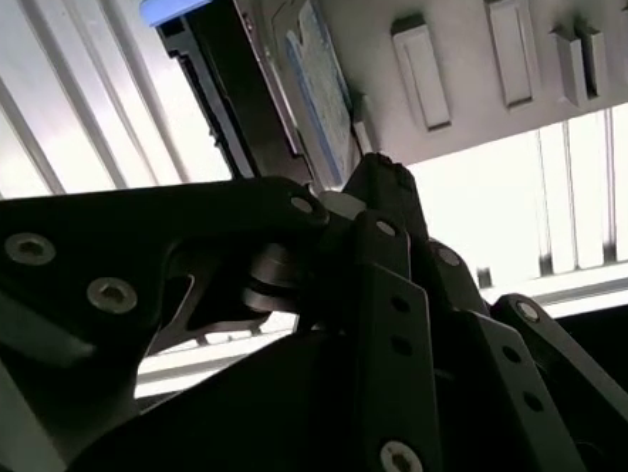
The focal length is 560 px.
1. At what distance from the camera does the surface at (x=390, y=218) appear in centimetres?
About 12.5 cm
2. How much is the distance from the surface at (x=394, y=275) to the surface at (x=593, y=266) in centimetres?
About 29.9 cm
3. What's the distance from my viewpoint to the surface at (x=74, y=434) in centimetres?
About 7.0 cm
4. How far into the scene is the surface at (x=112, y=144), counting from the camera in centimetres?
About 32.7 cm
